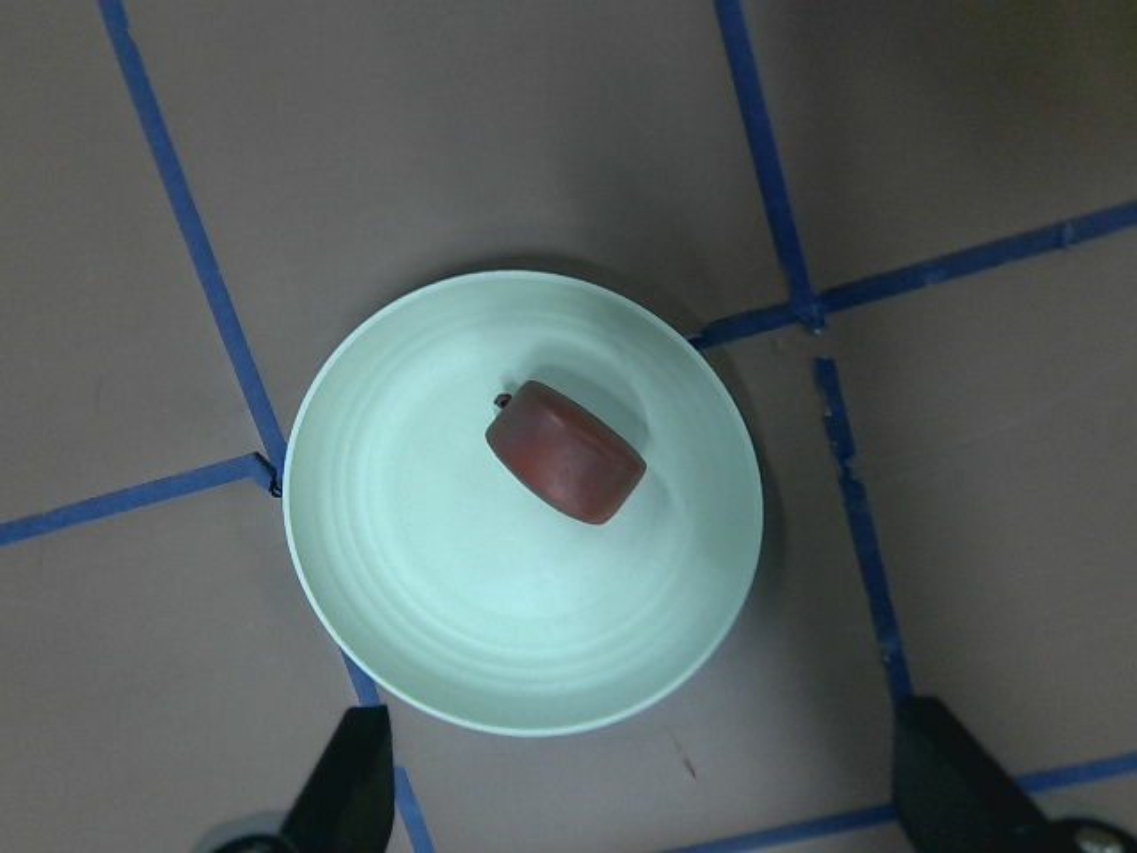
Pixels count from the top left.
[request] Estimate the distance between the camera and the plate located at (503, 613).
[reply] 38 cm.
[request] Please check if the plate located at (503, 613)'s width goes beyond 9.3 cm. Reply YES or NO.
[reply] YES
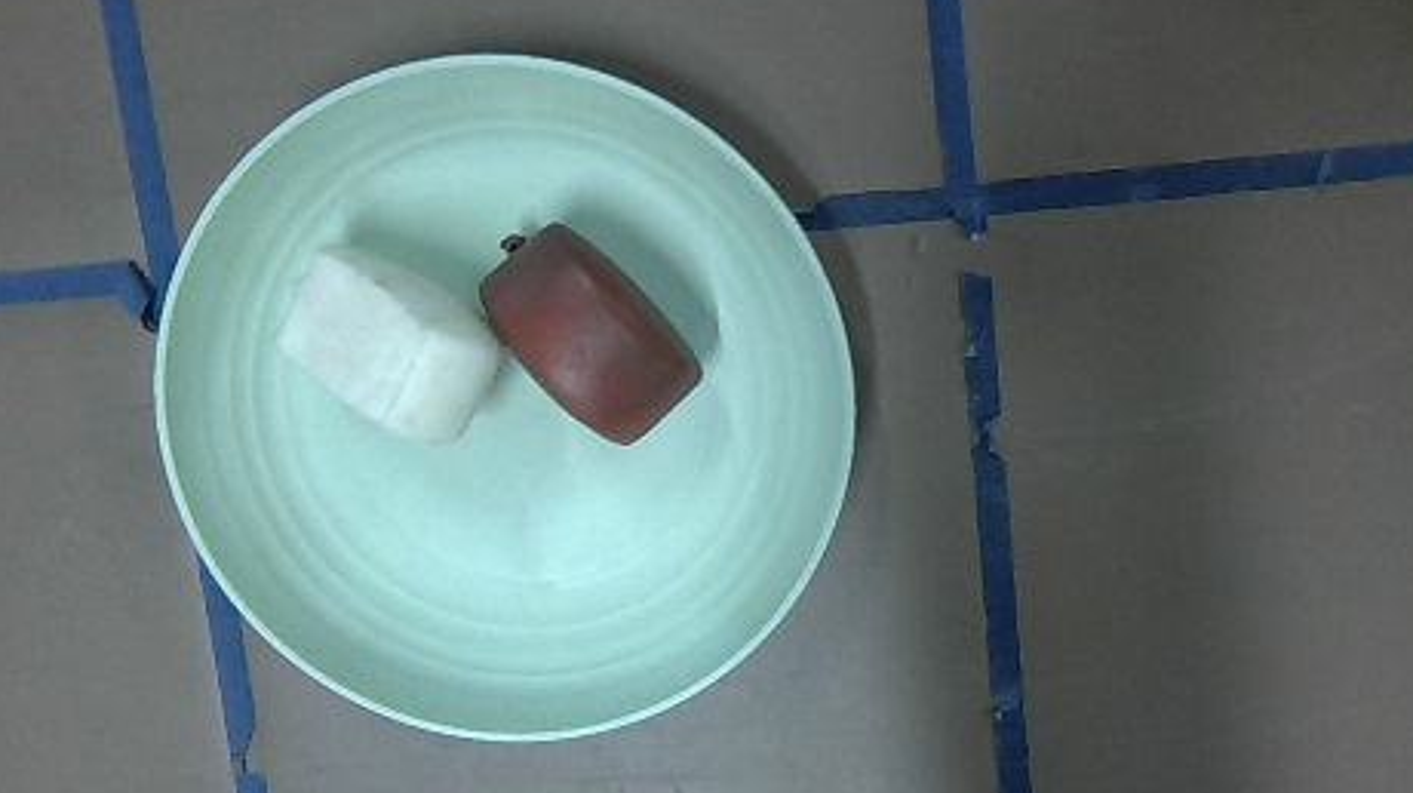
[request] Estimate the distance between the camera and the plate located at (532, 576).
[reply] 44 cm.
